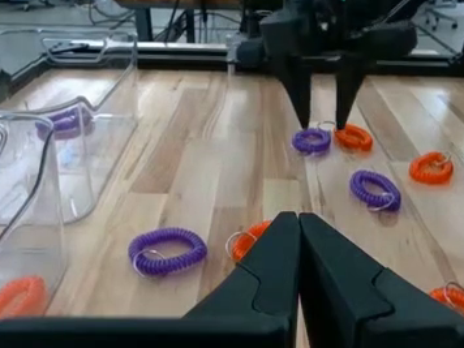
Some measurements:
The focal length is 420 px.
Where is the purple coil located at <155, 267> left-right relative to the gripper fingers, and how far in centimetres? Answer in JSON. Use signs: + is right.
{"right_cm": -8.7}
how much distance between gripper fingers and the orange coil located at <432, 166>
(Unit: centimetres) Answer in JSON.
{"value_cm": 36.4}
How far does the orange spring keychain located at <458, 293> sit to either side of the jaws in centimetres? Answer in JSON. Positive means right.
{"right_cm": 11.5}
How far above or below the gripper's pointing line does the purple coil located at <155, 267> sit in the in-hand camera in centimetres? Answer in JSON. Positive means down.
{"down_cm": 11.4}
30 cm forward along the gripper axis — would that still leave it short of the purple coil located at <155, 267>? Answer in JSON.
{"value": false}
